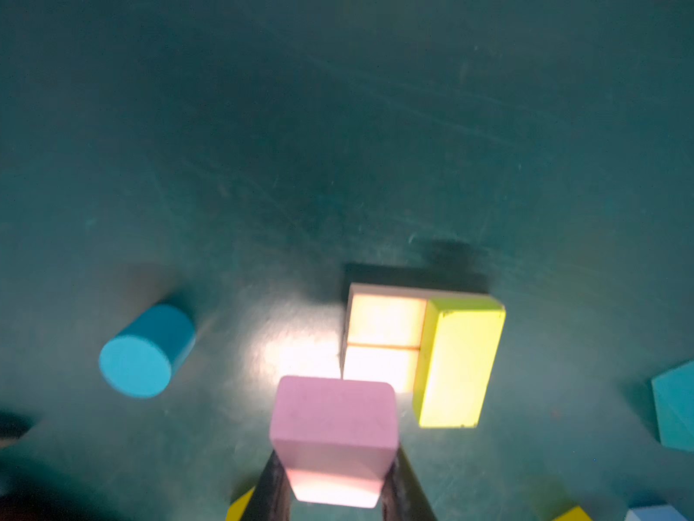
Q1. What's the camera's distance to the spot at column 33, row 298, in millimetres? Digits only.
A1. 138

Q2. From this vantage point, how far off is the spot at column 637, row 92, in millimetres? Digits only.
A2. 141

Q3. How far is the spot at column 563, row 41 beyond the spot at column 325, row 395 as seen from the camera, in millimetres? Digits only.
A3. 61

Q4. is the camera less than 200 millimetres away from the spot at column 332, row 186
Yes or no?
A4. yes

Q5. how far away is the spot at column 89, row 155 from the camera in this shot
Give it in millimetres. Digits only.
A5. 125

Q6. How far does the spot at column 603, row 215 lie from the point of view of this shot, in millimetres? Digits only.
A6. 154

